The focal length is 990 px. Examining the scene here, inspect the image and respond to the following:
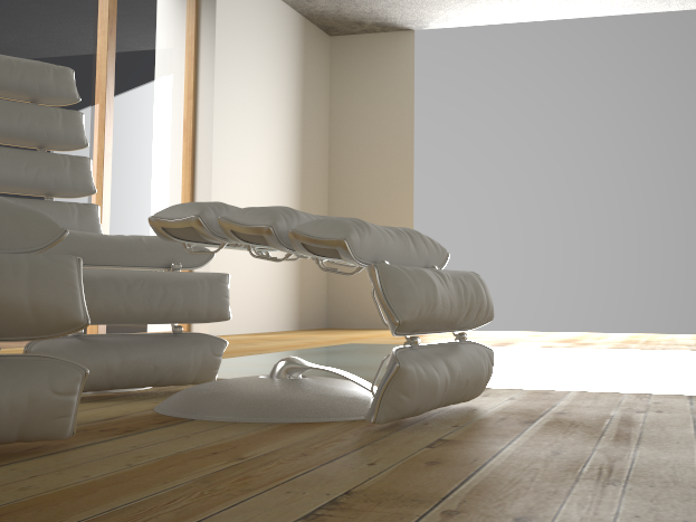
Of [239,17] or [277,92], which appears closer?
[239,17]

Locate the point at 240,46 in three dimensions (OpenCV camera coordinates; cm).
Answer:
(-72, -145, 664)

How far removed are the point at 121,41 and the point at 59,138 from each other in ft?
8.72

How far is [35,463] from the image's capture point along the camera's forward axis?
4.70ft

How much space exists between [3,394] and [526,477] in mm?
756

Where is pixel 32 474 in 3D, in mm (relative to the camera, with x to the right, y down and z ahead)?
(-416, 281, 1343)

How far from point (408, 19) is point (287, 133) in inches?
54.1

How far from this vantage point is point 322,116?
8.11 m

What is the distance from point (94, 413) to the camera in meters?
2.05

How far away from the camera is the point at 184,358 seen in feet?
8.14

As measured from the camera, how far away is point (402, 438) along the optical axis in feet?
5.57

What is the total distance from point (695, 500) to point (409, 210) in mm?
6859

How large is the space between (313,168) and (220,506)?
6860 millimetres

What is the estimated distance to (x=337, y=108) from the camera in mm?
8246

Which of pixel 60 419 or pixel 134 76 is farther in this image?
pixel 134 76

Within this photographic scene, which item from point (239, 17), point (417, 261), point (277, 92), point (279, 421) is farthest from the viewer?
point (277, 92)

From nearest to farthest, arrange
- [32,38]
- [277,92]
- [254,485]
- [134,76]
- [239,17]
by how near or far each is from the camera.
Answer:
[254,485]
[32,38]
[134,76]
[239,17]
[277,92]

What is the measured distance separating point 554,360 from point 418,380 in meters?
2.25

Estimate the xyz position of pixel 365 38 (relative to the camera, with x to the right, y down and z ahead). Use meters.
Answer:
(0.15, -1.86, 8.19)

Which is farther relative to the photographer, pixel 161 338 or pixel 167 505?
pixel 161 338

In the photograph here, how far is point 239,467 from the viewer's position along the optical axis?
1401mm

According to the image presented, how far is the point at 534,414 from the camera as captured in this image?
207 cm

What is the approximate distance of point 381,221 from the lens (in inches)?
318
